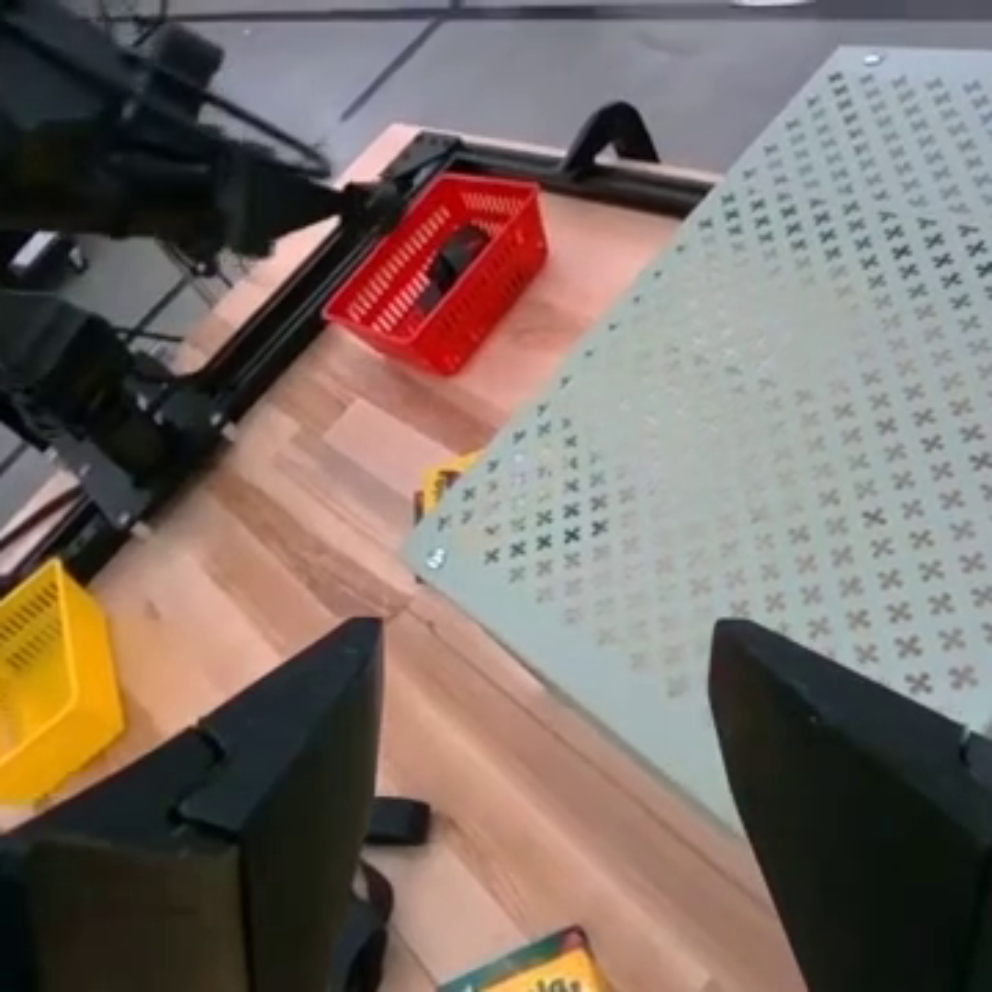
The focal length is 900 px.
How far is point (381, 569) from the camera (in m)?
0.574
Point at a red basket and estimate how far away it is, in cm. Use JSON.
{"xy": [436, 340], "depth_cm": 61.8}
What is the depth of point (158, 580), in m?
0.687
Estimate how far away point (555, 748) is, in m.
0.444
